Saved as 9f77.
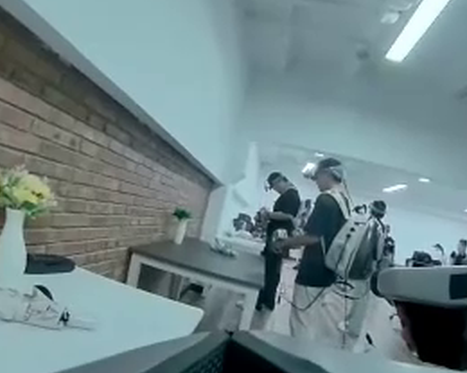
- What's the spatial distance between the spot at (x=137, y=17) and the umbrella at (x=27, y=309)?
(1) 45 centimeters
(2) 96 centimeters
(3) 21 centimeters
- 2
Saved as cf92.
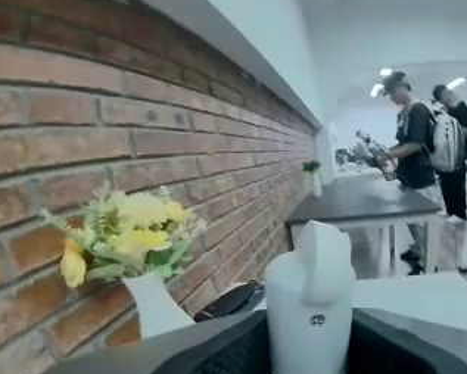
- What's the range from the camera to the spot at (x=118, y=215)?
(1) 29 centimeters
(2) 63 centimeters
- 1
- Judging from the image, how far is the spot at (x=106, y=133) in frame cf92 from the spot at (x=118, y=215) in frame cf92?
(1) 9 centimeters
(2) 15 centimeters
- 2
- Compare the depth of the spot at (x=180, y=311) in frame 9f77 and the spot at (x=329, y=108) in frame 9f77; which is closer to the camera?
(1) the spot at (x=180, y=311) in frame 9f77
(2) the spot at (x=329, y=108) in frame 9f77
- 1
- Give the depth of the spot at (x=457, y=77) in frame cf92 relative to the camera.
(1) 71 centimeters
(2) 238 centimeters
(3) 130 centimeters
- 2
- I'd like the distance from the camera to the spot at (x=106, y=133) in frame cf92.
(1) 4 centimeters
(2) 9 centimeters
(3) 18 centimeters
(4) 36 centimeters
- 4
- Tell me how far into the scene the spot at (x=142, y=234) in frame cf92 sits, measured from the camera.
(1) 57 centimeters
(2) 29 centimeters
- 2
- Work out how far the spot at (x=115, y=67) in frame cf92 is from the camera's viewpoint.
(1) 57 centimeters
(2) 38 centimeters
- 2
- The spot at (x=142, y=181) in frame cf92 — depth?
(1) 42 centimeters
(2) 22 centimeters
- 1
